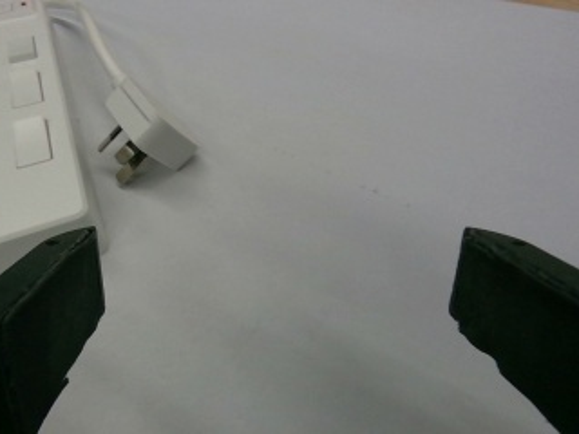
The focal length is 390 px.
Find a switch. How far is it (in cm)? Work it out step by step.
Position in the image: (31, 129)
Endpoints: (15, 144), (47, 139)
Size in pixels = √((47 - 15)² + (144 - 139)²) = 32 px
True size ≈ 1.3 cm
Depth = focal length × true size / size in pixels = 390 × 1.3 / 32 = 15.8 cm
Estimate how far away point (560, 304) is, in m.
0.066
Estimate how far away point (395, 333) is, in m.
0.131
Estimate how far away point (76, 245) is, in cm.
8.0
